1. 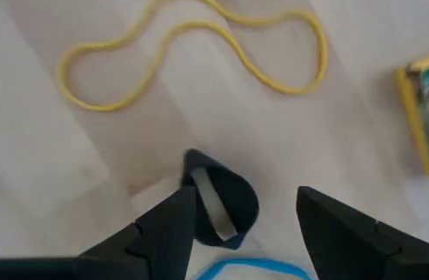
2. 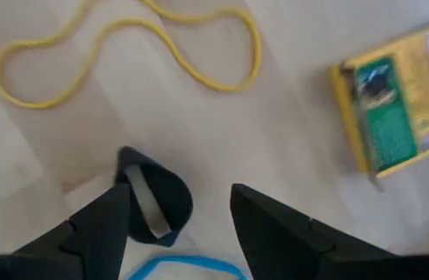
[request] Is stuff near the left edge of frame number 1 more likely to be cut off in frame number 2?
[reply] yes
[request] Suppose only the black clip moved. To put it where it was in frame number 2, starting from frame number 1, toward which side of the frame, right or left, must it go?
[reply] left
